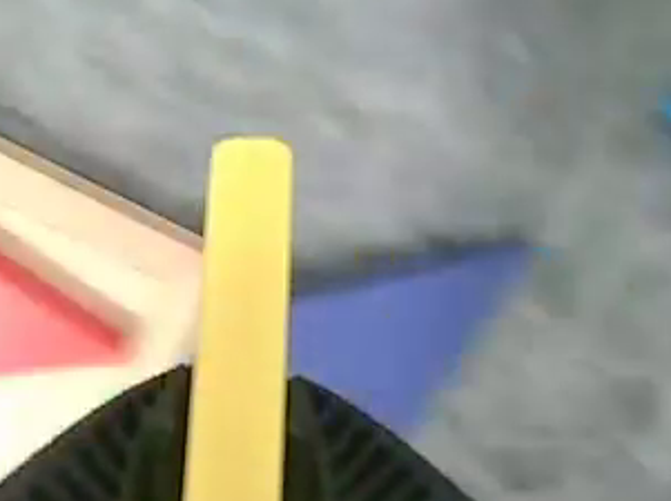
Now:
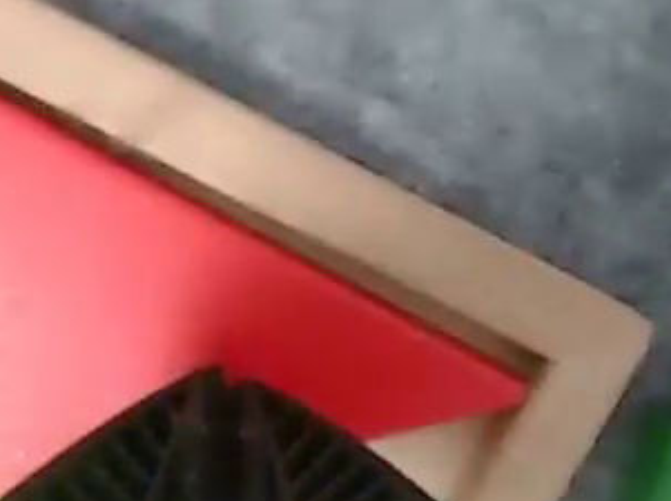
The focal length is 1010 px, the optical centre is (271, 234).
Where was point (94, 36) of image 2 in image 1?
out of view
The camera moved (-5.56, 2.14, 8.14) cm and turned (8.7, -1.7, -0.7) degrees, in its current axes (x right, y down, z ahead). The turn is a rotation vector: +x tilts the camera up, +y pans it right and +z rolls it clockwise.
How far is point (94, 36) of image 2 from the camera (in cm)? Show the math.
Same point in image 1: out of view, so can't triangulate
Depth by eye ≈ 12.0 cm
